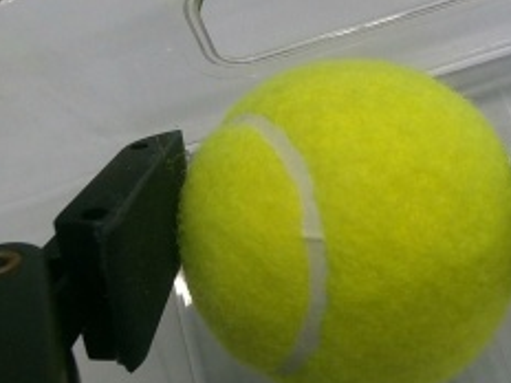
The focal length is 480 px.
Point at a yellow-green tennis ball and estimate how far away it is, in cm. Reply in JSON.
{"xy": [353, 208], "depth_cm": 8.0}
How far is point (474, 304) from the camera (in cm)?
8.5
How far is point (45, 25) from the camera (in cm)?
17.0
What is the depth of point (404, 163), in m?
0.081
